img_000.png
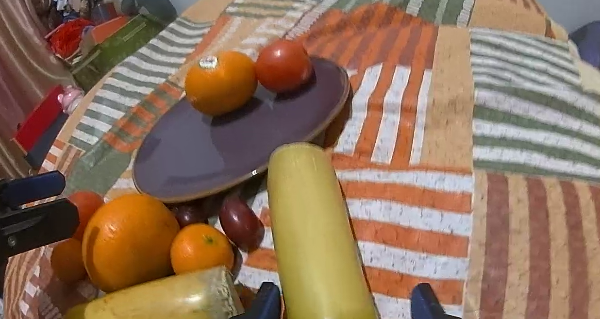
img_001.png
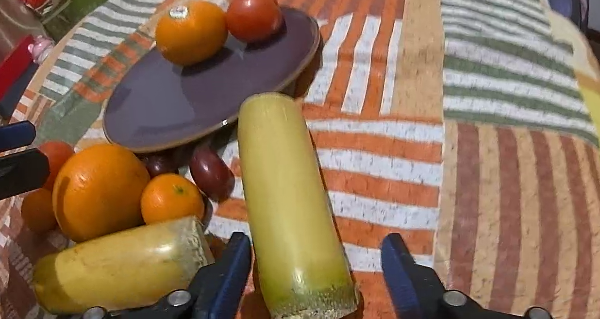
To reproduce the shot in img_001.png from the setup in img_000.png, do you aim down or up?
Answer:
down
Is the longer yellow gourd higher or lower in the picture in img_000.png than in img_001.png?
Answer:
lower
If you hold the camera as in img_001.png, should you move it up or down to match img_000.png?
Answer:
up
